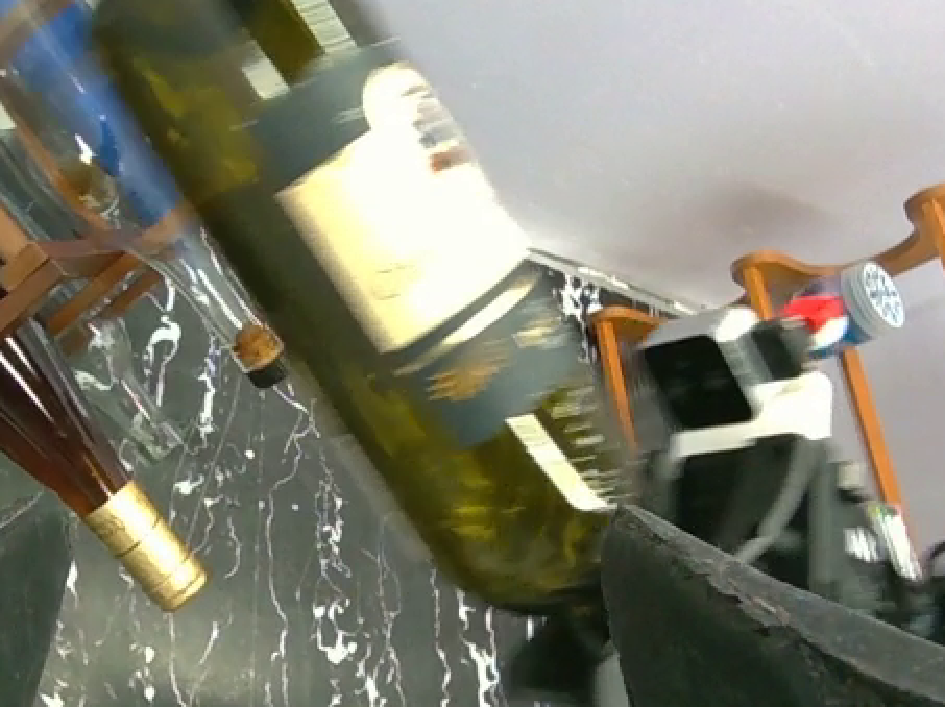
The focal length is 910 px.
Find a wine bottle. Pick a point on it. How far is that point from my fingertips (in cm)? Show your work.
Where the fingertips would meet: at (328, 508), depth ≈ 14.9 cm
Wine bottle: at (305, 136), depth ≈ 22.4 cm
Ahead = object depth - fingertip depth = 22.4 - 14.9 = 7.5 cm
Right of the fingertips ≈ -0.7 cm
Down from the fingertips ≈ -8.3 cm
Total distance = sqrt(ahead^2 + right^2 + down^2) = sqrt(7.5^2 + (-0.7)^2 + (-8.3)^2) = 11.2 cm
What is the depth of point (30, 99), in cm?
40.3
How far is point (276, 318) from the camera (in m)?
0.246
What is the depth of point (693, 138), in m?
0.775
